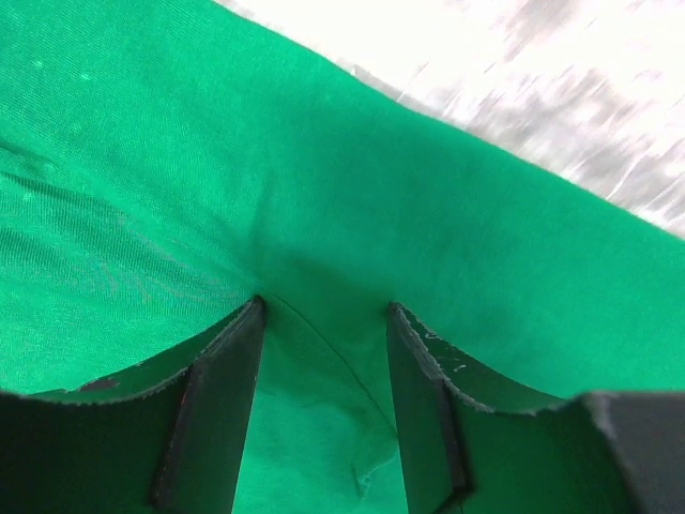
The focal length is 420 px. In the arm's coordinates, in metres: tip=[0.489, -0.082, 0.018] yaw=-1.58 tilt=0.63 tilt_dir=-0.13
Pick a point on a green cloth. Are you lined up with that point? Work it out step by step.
Green cloth: at (194, 165)
Where the gripper would land, going straight down: (324, 307)
Error right in the picture ≈ -0.040 m
Error up in the picture ≈ 0.051 m
Picture right, in the arm's axes = (cos(yaw), sin(yaw)) = (cos(-1.58), sin(-1.58)) = (-0.009, -1.000)
Picture up, in the arm's axes = (-sin(yaw), cos(yaw)) = (1.000, -0.009)
Move = error right × picture right + error up × picture up = -0.040 × (-0.009, -1.000) + 0.051 × (1.000, -0.009) = (0.051, 0.040) m
New position = tip + move = (0.489, -0.082) + (0.051, 0.040) = (0.540, -0.042) m
Distance to move = √(0.051² + 0.040²) = 0.065 m
Lined up (within 0.02 m)? 0.065 ≥ 0.02, so no
